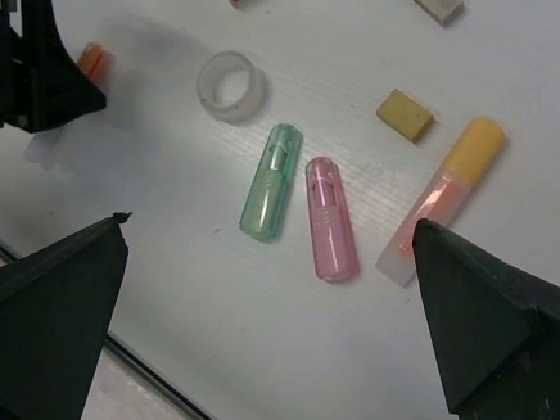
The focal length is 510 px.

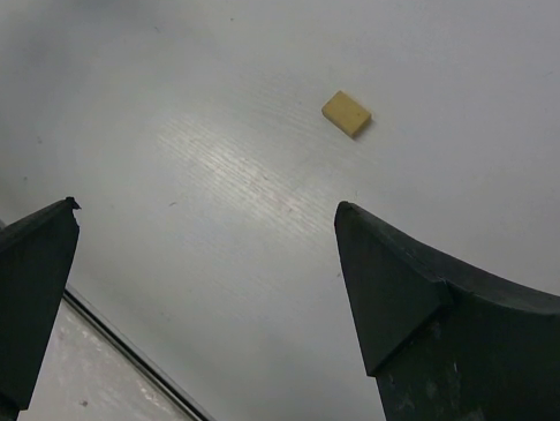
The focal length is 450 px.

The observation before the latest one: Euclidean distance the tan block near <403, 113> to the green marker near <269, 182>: 0.104 meters
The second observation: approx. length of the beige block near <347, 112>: 0.036 meters
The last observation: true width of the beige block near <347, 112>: 0.024 meters
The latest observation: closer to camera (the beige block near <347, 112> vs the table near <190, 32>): the beige block
